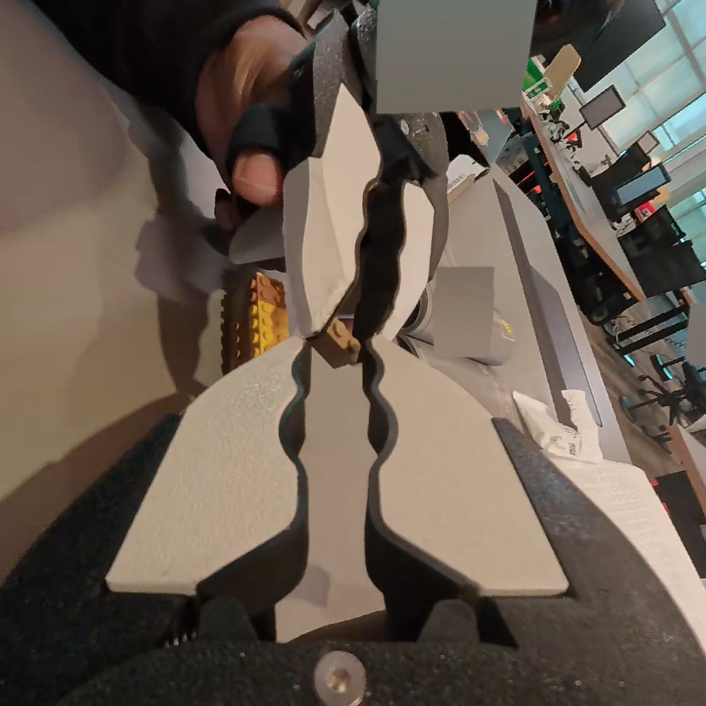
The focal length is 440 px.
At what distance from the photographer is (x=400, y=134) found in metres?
0.189

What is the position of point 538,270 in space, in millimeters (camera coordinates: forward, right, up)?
(728, 295, 128)

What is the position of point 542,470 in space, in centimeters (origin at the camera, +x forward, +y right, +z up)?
(8.3, 3.5, -2.2)

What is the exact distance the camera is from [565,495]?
0.255 ft

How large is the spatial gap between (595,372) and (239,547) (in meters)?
0.730

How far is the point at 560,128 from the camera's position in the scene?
117.19 inches

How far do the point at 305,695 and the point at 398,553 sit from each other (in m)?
0.025

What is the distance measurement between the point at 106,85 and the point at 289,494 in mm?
290

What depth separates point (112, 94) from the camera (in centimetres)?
26.1

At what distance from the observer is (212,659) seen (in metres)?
0.049

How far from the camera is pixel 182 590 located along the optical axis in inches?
2.36

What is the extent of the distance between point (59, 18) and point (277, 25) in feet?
0.431

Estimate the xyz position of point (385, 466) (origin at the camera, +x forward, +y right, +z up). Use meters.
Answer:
(0.082, 0.006, -0.022)

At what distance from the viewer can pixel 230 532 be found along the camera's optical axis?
2.68 inches

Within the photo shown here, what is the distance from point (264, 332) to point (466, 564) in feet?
0.524

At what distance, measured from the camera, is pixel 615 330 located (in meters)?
4.973

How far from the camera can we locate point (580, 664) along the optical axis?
54mm
